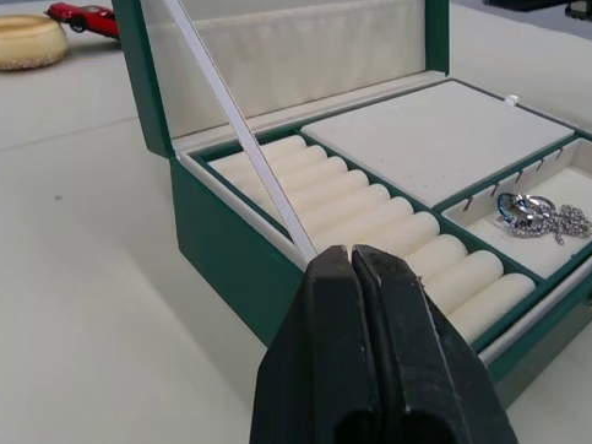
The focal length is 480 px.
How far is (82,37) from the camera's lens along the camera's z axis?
534 mm

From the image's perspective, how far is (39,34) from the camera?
0.443 metres

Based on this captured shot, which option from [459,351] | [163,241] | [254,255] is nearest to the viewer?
[459,351]

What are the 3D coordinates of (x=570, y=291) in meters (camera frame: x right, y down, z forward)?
(0.104, 0.026, 0.179)

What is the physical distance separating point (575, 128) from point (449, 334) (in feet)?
0.879

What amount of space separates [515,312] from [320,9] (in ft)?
0.673

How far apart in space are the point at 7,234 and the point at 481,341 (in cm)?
25.4

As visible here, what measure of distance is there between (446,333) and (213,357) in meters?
0.165

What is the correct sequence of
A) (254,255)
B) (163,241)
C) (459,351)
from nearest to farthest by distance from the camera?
(459,351)
(254,255)
(163,241)

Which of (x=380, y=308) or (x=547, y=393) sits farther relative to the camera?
(x=547, y=393)

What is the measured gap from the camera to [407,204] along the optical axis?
0.712ft

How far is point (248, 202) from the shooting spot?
19.8cm

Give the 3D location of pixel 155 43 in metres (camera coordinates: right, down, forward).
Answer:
(-0.064, -0.081, 0.219)

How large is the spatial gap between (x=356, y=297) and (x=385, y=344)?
0.40 inches

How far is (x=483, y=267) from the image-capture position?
18.6 centimetres

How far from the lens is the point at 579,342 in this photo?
23.2 cm

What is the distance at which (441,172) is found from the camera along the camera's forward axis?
9.40 inches

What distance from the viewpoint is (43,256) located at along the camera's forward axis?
0.857 ft

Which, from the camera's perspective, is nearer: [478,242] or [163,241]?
[478,242]

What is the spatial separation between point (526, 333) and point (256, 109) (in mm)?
182

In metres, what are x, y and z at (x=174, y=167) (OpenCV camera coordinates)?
(-0.056, -0.025, 0.226)

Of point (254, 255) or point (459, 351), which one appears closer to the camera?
point (459, 351)

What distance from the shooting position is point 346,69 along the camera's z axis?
0.306 meters
